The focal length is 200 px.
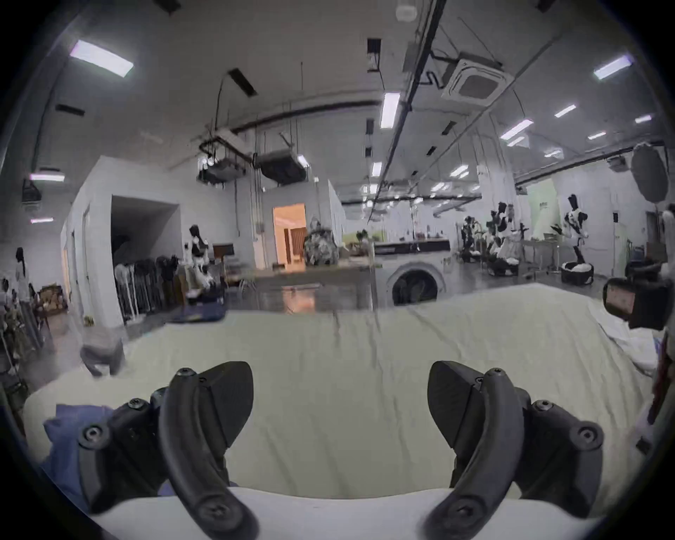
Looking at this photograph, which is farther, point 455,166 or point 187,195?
point 455,166

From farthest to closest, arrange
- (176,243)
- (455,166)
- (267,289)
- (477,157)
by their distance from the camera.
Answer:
(455,166) → (477,157) → (176,243) → (267,289)

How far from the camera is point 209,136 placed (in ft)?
12.404

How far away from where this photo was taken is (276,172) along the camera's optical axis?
5.231m

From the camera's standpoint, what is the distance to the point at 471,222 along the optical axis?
5758mm

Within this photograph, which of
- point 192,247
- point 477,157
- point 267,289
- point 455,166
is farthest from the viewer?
point 455,166

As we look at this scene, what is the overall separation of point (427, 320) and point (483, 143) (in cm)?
754.6

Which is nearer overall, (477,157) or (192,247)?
(192,247)

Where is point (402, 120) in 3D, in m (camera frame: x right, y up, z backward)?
(1.488, 3.460, -3.633)

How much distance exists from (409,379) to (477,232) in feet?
23.511

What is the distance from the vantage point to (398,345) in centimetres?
51.7

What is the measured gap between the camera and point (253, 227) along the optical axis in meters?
5.868

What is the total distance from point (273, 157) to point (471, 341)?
5.706m

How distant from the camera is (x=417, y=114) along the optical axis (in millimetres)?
5028

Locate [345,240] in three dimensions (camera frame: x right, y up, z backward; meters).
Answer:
(0.276, 1.163, -7.620)

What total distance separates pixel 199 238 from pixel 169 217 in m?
1.993

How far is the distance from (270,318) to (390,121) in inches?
177.54

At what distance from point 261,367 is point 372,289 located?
108.6 cm

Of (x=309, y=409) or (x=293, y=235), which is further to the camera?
(x=293, y=235)

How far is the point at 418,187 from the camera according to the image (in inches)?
284.80

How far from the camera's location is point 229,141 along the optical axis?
331.2 centimetres

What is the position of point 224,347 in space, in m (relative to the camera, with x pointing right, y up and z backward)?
(-0.365, -0.247, -0.550)

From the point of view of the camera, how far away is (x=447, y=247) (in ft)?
4.354
